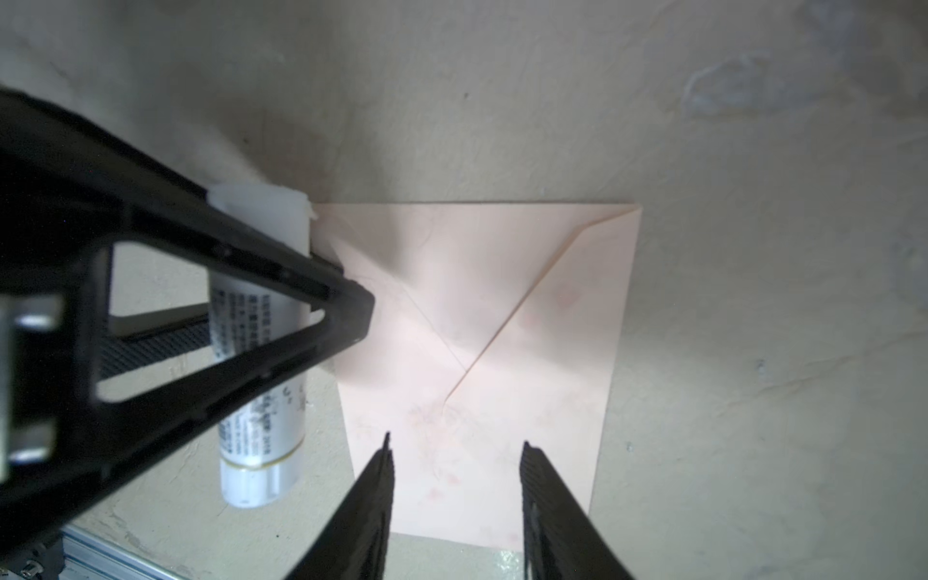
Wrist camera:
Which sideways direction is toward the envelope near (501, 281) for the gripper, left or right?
right
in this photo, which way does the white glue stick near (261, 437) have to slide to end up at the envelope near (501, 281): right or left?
right
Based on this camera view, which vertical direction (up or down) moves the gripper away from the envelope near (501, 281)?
down
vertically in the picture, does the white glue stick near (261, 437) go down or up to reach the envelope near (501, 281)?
up
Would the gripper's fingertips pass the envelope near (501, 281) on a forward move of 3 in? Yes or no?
Yes.
